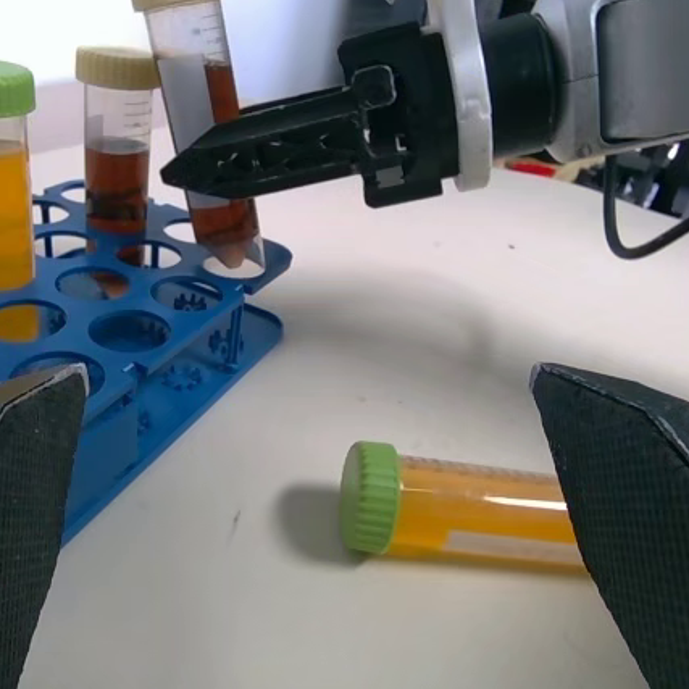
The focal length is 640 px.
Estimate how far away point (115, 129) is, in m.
0.260
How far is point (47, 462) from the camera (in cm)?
8.4
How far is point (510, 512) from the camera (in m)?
0.194
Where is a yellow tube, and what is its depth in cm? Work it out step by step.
Location: (407, 507)
Opposite edges: (457, 558), (472, 465)
Size in the image = √((472 - 457)² + (558 - 465)²) = 94 px
Real size ≈ 3.0 cm
Distance from the camera = focal length · real size / size in the image = 640 · 3.0 / 94 = 20.4 cm
